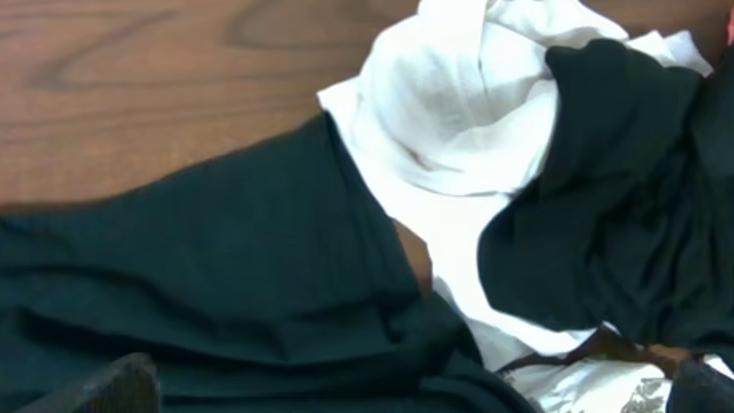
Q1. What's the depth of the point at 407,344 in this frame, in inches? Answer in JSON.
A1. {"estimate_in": 12.8}

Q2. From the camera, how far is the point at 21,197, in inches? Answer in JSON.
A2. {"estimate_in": 14.3}

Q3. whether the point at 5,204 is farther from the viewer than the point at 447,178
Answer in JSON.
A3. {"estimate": true}

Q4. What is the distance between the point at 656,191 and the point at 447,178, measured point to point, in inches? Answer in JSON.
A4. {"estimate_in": 4.9}

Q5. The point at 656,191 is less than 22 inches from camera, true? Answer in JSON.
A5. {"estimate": true}

